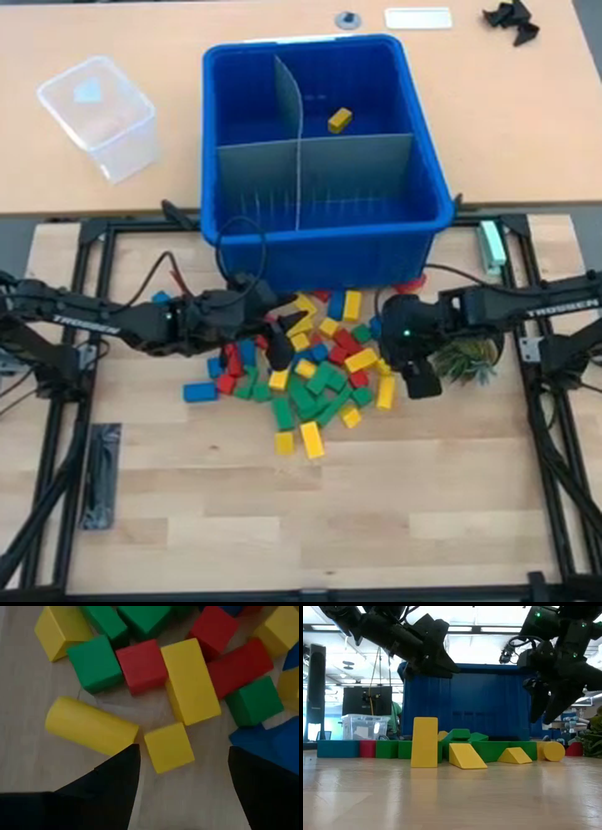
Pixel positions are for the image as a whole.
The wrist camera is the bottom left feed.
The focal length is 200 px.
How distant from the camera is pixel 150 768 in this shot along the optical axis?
0.172m

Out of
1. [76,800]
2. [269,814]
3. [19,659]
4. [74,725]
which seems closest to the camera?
[76,800]

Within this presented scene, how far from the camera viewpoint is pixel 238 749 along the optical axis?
0.308 feet

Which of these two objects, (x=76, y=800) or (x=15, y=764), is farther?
(x=15, y=764)

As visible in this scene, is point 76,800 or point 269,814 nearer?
point 76,800

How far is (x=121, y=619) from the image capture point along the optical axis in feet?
0.521

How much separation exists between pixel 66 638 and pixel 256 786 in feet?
0.498

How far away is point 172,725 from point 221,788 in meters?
0.081

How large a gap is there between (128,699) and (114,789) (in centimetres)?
11.3

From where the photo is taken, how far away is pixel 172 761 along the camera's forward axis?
14.3cm

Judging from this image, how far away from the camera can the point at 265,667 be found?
6.54 inches

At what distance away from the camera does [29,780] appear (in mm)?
165

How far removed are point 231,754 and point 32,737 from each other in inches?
5.88

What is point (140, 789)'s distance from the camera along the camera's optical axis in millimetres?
171

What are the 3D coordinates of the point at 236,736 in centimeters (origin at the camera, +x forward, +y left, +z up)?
(16.5, -7.3, -1.6)

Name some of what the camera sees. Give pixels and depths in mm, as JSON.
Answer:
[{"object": "small yellow block", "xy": [168, 747], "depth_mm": 144}]

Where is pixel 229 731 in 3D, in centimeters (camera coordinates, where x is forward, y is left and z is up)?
(17.8, -7.2, -1.2)

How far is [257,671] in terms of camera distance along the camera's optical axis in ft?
0.543
